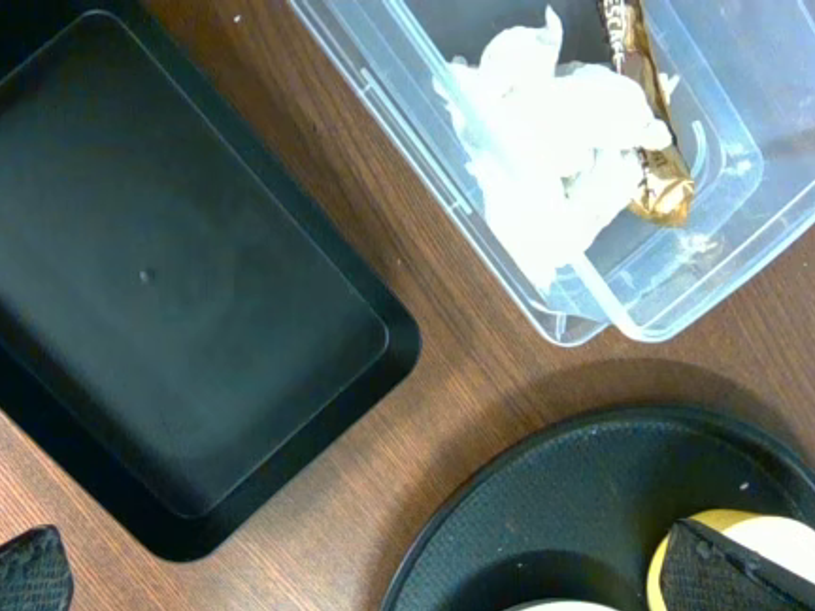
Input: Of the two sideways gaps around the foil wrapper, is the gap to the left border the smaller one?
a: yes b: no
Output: b
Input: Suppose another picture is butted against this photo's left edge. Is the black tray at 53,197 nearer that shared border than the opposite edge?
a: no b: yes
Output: b
